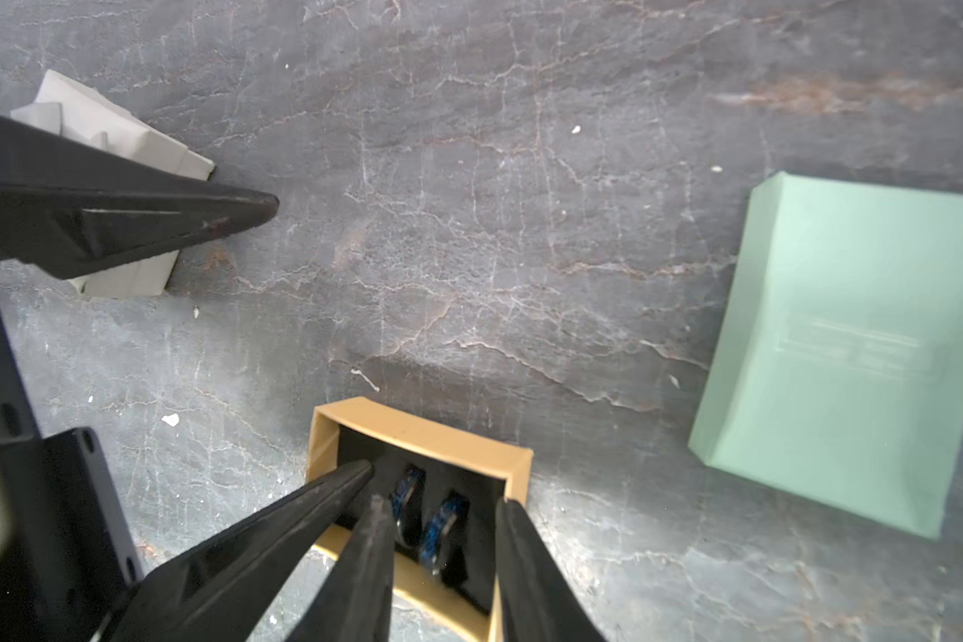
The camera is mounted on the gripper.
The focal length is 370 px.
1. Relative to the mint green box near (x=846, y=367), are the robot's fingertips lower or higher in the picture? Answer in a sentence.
In the picture, the robot's fingertips appear lower than the mint green box near (x=846, y=367).
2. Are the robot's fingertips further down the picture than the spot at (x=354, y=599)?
No.
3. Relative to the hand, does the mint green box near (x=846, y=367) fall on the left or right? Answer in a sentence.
The answer is right.
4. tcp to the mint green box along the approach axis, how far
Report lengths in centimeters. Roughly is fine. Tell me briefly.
Still 2 centimetres.
